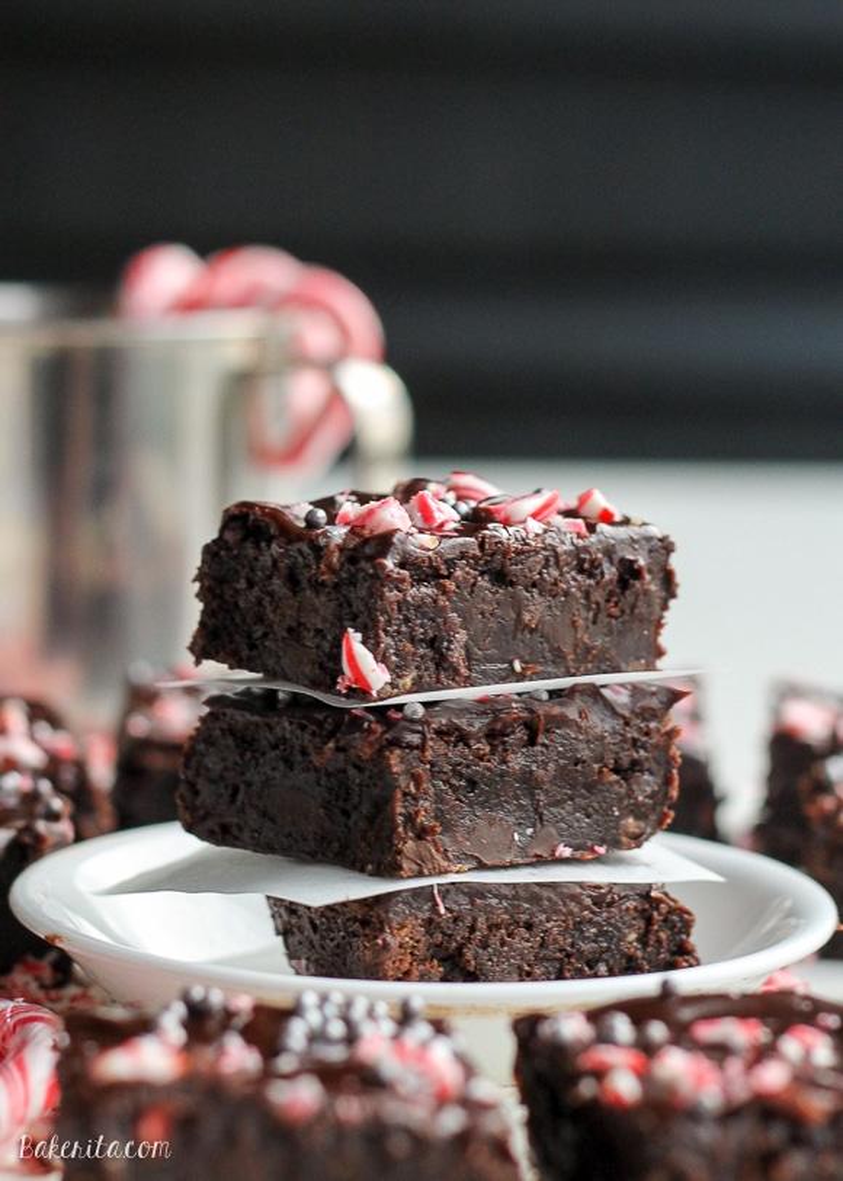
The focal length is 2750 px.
The estimated depth of the spot at (54, 339) from the camera is 45 centimetres.
As the crow flies, the top brownie at (430, 590) to the white parchment liner at (359, 885) is 4 centimetres.
The bottom brownie at (489, 934) and the chocolate brownie at (432, 776) are 2 centimetres apart.
A straight line from the spot at (650, 603) to the spot at (54, 339) would be 15 centimetres long.
